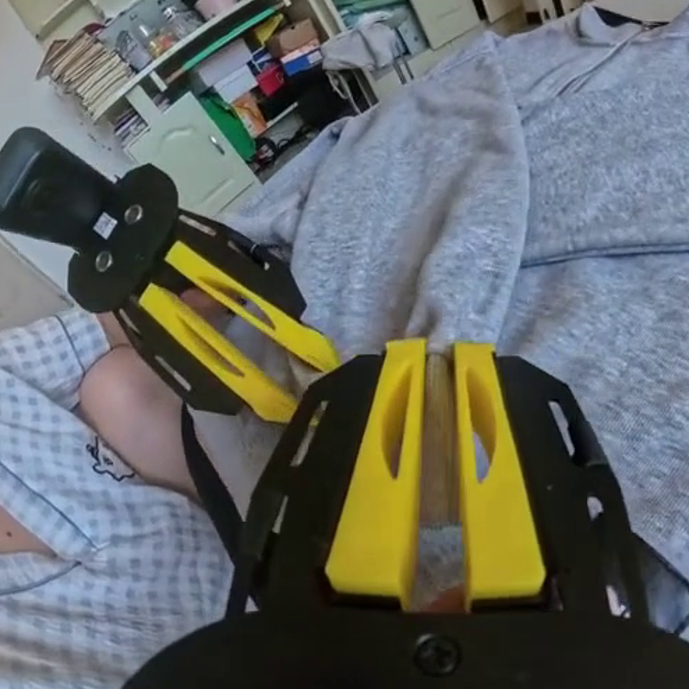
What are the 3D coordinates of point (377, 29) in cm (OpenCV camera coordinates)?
(5.8, -120.5, 123.5)

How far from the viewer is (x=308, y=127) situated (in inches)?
93.08

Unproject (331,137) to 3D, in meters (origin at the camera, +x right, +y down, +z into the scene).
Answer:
(-0.029, -0.289, 0.515)

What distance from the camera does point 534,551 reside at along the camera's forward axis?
0.183 feet

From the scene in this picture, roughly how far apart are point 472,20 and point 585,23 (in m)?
2.219

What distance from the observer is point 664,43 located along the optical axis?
263mm

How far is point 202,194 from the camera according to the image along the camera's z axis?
1947 millimetres

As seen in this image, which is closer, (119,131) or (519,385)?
(519,385)

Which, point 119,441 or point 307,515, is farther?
point 119,441

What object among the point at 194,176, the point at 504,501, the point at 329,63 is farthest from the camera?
the point at 194,176

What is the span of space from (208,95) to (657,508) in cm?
248.6

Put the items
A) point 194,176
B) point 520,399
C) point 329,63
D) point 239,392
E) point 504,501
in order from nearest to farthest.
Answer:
point 504,501
point 520,399
point 239,392
point 329,63
point 194,176

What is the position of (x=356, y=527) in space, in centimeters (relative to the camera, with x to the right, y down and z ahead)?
(0.1, 3.3, 6.8)

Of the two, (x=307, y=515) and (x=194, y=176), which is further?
(x=194, y=176)

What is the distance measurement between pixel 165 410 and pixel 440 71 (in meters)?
0.573

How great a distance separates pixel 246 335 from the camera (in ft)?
0.994

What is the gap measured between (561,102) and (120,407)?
57.4 cm

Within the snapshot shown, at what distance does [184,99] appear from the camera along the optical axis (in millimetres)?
1669

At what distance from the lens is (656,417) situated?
0.125m

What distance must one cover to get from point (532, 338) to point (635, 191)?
0.123 m

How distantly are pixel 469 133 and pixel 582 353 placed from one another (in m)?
0.237

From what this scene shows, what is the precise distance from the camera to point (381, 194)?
30.1 centimetres

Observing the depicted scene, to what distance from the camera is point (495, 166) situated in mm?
241
